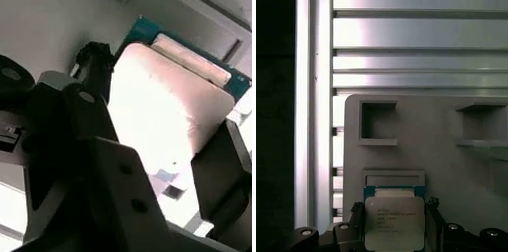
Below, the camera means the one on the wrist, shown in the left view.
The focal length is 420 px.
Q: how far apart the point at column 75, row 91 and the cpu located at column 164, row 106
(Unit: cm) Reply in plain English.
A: The vector from the point at column 75, row 91 to the cpu located at column 164, row 106 has a length of 4.1 cm.
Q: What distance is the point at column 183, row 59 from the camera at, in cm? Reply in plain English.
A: Relative to the camera, the point at column 183, row 59 sits at a depth of 14.0 cm.
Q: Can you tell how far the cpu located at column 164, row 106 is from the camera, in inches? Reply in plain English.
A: The camera is separated from the cpu located at column 164, row 106 by 5.7 in.
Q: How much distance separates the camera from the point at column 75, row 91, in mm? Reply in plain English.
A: The point at column 75, row 91 lies at roughly 114 mm from the camera.
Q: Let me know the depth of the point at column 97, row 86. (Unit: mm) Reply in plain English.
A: The point at column 97, row 86 has a depth from the camera of 128 mm.
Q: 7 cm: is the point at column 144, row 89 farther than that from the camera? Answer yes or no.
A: yes
